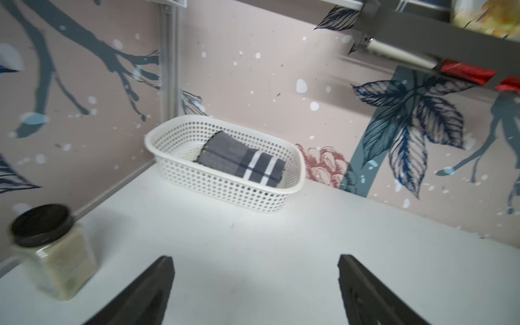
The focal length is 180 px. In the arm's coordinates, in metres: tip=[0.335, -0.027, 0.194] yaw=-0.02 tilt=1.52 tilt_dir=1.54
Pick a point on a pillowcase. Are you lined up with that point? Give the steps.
Pillowcase: at (241, 163)
Going straight down, the gripper lands: below the picture
Gap right in the picture ≈ -0.009 m
Gap up in the picture ≈ 0.321 m
Picture right, in the arm's axes = (cos(yaw), sin(yaw)) = (cos(-0.02), sin(-0.02)) = (1.000, -0.020)
Picture up, in the arm's axes = (-sin(yaw), cos(yaw)) = (0.020, 1.000)
Move = gap right × picture right + gap up × picture up = -0.009 × (1.000, -0.020) + 0.321 × (0.020, 1.000) = (-0.003, 0.321) m
Goal = tip + move = (0.335, -0.027) + (-0.003, 0.321) = (0.332, 0.294) m
Length of the move = √((-0.003)² + 0.321²) = 0.321 m
Lined up (within 0.02 m)? 0.321 ≥ 0.02, so no
